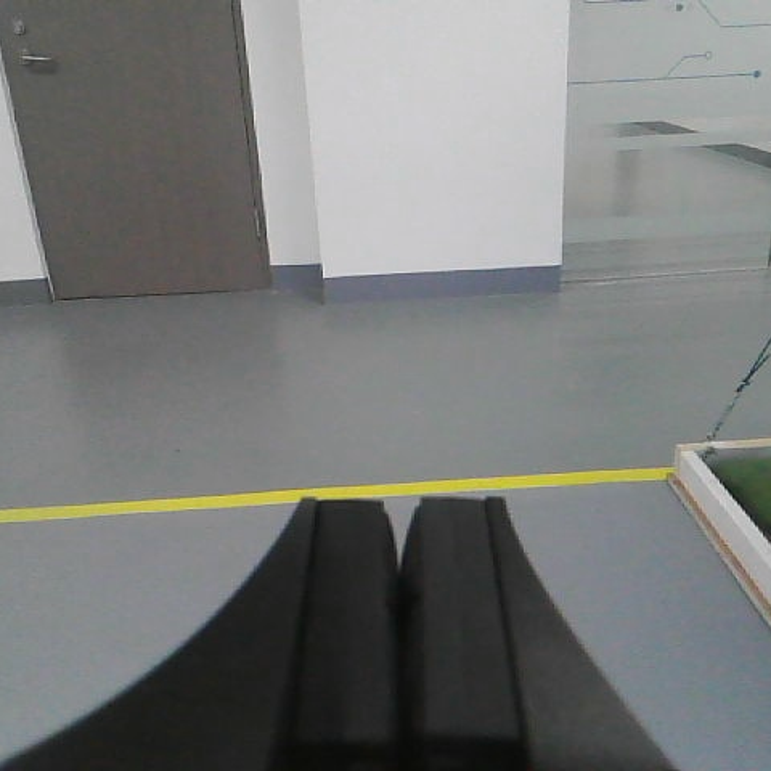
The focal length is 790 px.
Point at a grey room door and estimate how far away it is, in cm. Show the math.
Location: (127, 145)
Endpoints: (22, 157), (254, 129)
Size in pixels = √((254 − 22)² + (157 − 129)²) = 234 px
Actual size ≈ 92.1 cm
Depth = focal length × actual size / size in pixels = 790 × 92.1 / 234 = 310.9 cm
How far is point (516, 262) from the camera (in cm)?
313.1
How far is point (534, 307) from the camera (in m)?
2.99
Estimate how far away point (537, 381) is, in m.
2.37
